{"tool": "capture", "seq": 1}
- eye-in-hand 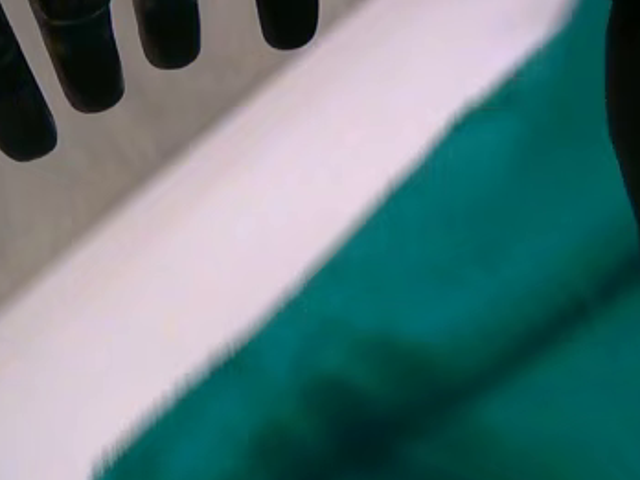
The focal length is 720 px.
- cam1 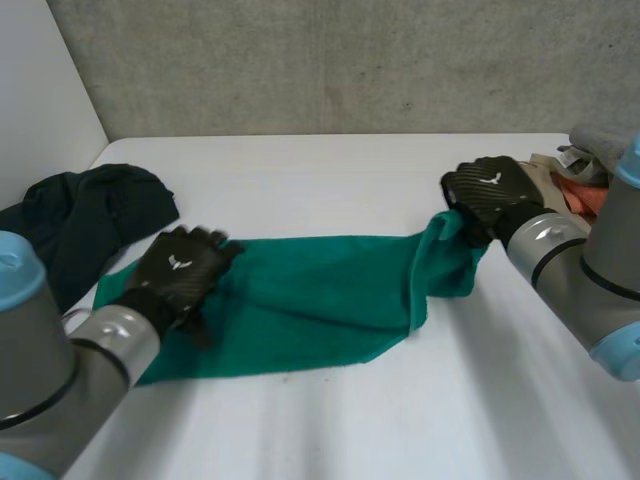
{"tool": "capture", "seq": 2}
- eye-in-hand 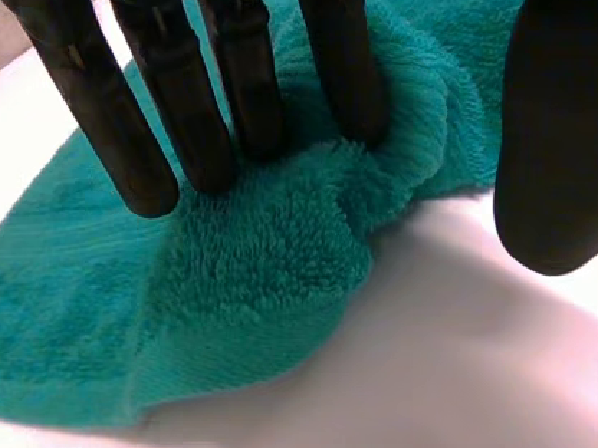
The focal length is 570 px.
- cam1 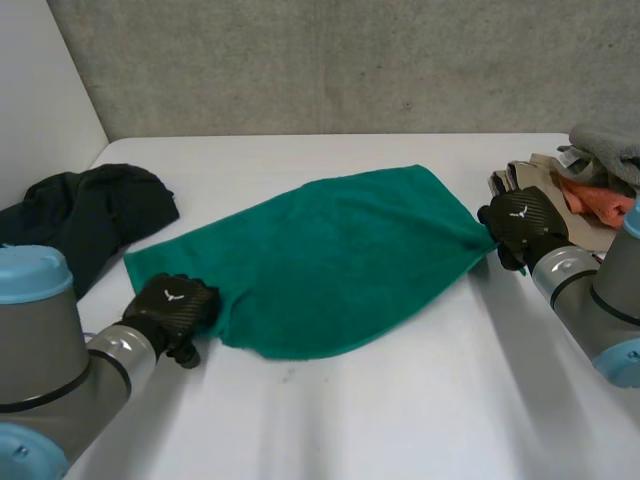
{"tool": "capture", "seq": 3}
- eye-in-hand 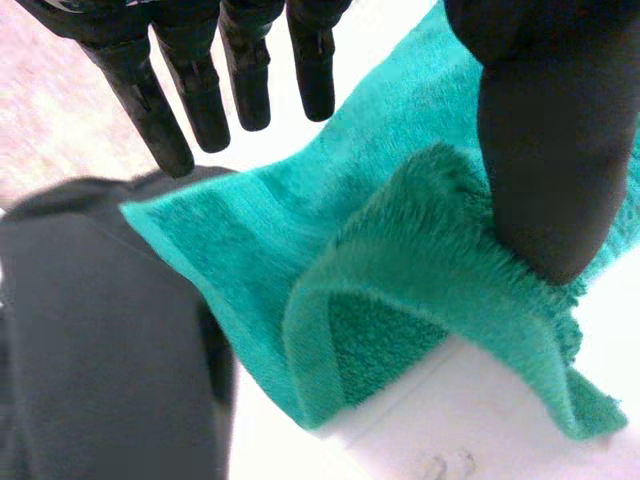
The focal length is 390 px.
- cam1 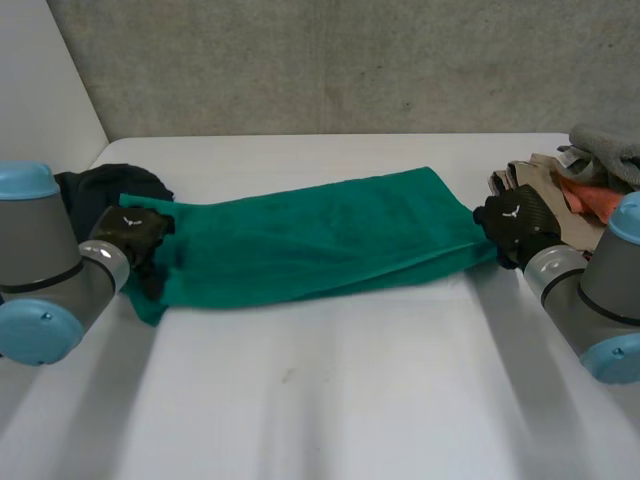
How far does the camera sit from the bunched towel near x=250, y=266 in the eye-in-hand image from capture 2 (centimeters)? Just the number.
13.7

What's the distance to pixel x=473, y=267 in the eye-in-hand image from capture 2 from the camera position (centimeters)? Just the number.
14.7

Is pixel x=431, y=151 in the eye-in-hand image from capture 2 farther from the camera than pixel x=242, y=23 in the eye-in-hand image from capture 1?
No.

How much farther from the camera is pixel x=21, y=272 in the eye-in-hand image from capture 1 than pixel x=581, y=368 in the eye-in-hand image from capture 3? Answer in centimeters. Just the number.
53.7

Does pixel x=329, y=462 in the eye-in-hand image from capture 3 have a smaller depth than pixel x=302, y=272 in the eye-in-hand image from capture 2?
No.

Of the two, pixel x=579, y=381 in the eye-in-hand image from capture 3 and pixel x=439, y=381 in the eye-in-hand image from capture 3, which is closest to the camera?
pixel x=579, y=381 in the eye-in-hand image from capture 3

